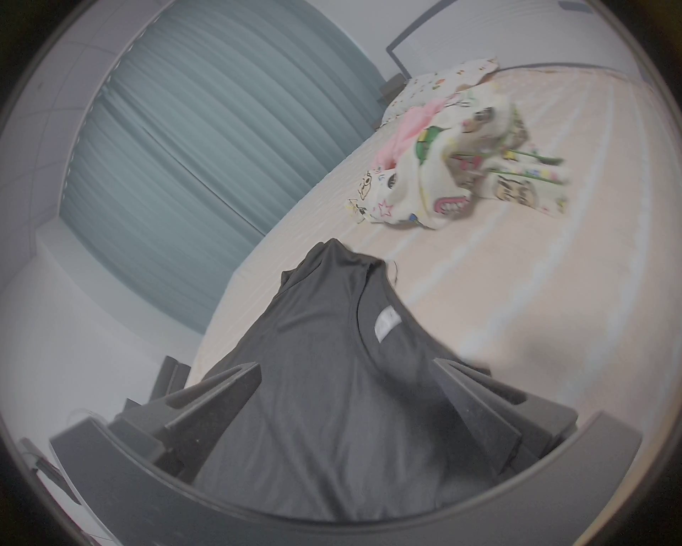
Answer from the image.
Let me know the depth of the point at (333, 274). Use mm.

296 mm

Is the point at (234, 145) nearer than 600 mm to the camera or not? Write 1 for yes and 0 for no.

0

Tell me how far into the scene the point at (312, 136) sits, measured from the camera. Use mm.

1237 mm

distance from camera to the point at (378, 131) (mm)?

983 mm

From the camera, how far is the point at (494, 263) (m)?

0.139 m

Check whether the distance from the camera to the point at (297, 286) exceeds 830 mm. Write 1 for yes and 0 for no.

0

